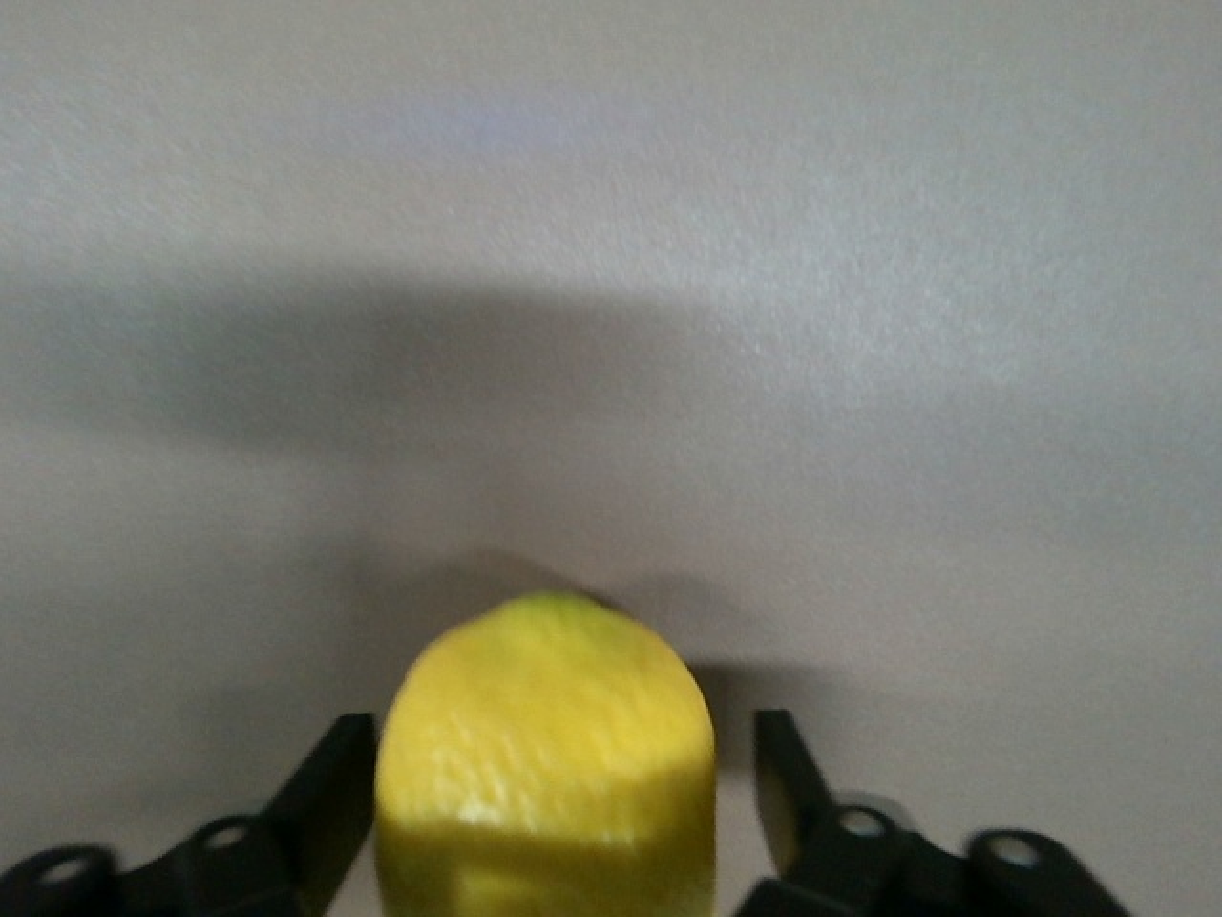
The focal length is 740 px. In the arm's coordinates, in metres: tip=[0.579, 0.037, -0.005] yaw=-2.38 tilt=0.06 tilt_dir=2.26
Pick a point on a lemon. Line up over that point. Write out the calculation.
Lemon: at (543, 763)
Spot straight below the gripper: (567, 730)
Gap right in the image: about 0.000 m
Gap up in the image: about 0.023 m, ignoring height (the point only appears below the landing spot because of the viewpoint)
Image right, in the arm's axes = (cos(yaw), sin(yaw)) = (cos(-2.38), sin(-2.38)) = (-0.724, -0.690)
Image up, in the arm's axes = (-sin(yaw), cos(yaw)) = (0.690, -0.724)
Move = gap right * image right + gap up * image up = 0.000 * (-0.724, -0.690) + 0.023 * (0.690, -0.724) = (0.016, -0.017) m
Goal = tip + move = (0.579, 0.037) + (0.016, -0.017) = (0.595, 0.020) m
Distance to move = sqrt(0.016^2 + (-0.017)^2) = 0.023 m
Lined up before the move (within 0.02 m)? 0.023 >= 0.02, so no
